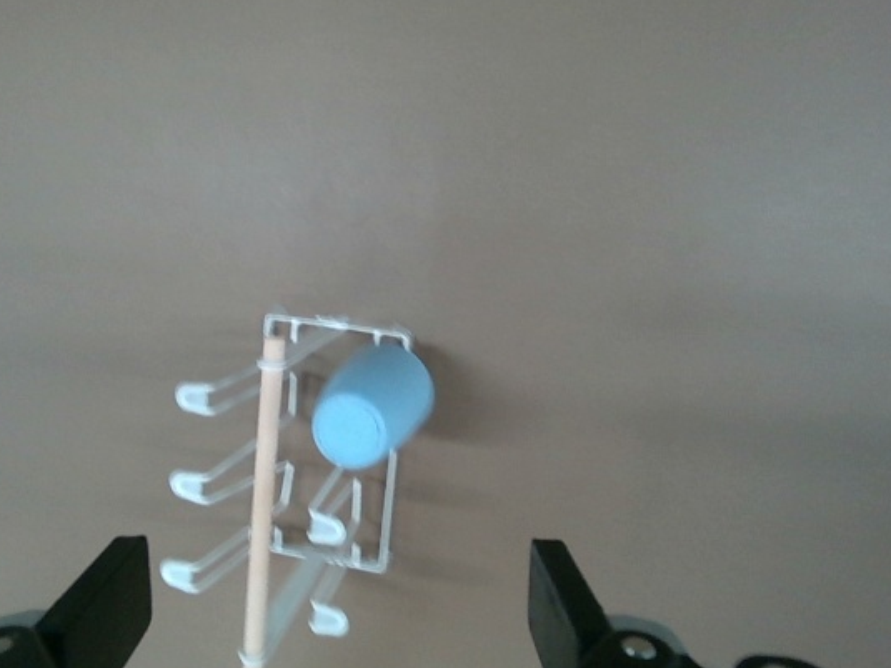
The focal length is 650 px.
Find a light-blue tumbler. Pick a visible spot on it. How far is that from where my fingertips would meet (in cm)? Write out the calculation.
Where the fingertips would meet: at (339, 577), depth ≈ 16.4 cm
Light-blue tumbler: at (377, 402), depth ≈ 43.0 cm
Ahead = object depth − fingertip depth = 43.0 − 16.4 = 26.6 cm
Right of the fingertips ≈ 0.8 cm
Down from the fingertips ≈ -1.7 cm
Straight-line distance = √(ahead² + right² + down²) = √(26.6² + 0.8² + (-1.7)²) = 26.7 cm
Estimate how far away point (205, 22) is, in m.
0.575
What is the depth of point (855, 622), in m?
0.540
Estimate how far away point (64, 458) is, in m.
0.673
